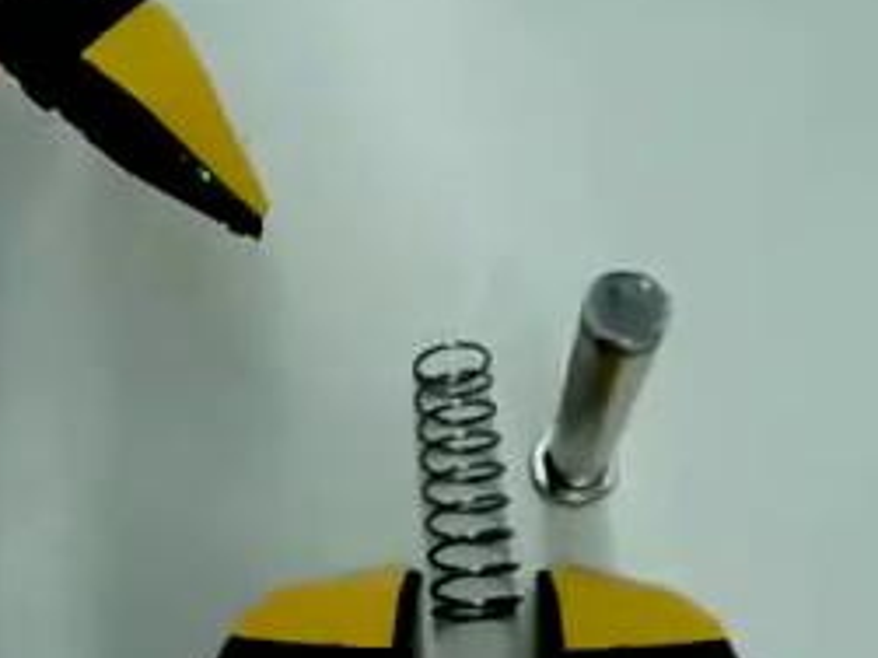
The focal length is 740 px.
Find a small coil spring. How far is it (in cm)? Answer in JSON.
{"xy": [456, 411], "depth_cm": 14.4}
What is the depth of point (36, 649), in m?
0.106
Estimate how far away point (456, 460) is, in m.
0.137
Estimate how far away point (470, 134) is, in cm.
19.5
